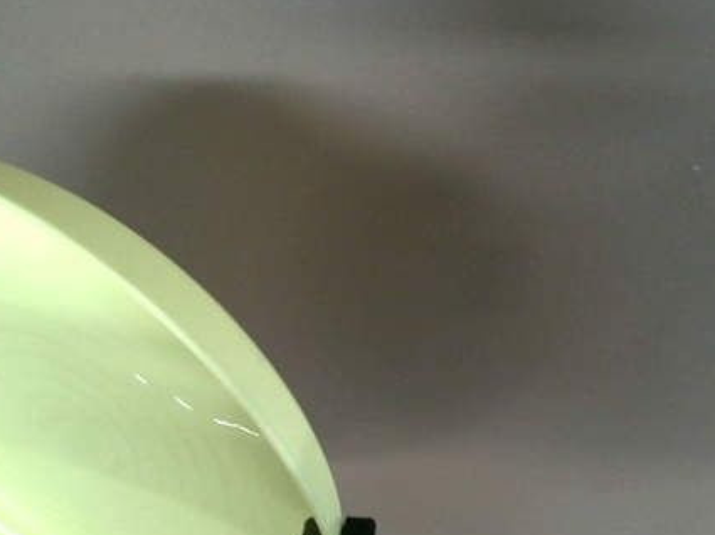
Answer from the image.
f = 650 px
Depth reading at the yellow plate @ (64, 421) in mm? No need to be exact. ~181 millimeters
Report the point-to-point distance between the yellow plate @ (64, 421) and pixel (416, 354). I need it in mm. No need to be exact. ~156 millimeters
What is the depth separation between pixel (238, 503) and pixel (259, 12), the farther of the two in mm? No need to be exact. ~66 millimeters
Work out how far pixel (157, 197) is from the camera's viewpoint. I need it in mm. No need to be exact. ~284 millimeters
